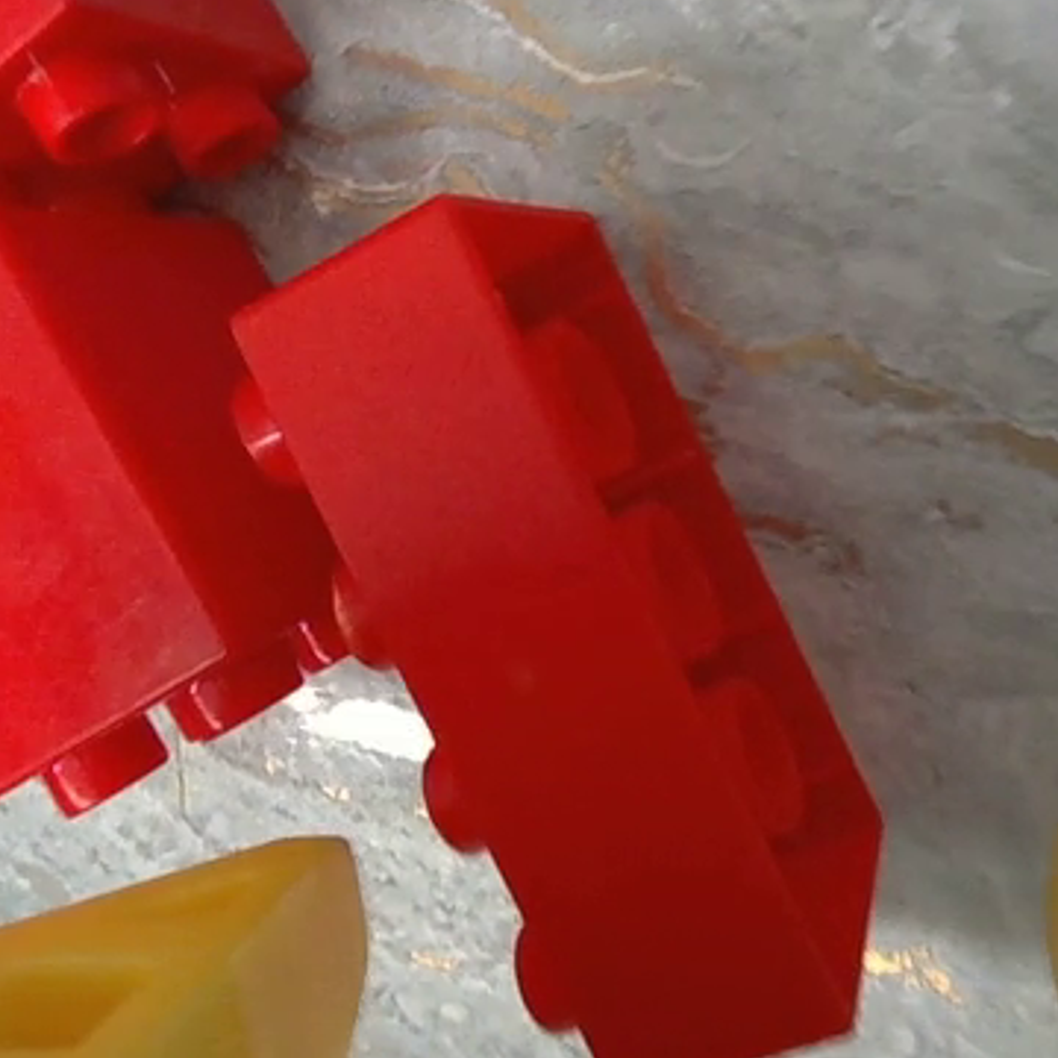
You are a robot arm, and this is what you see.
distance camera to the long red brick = 78 mm
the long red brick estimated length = 63 mm
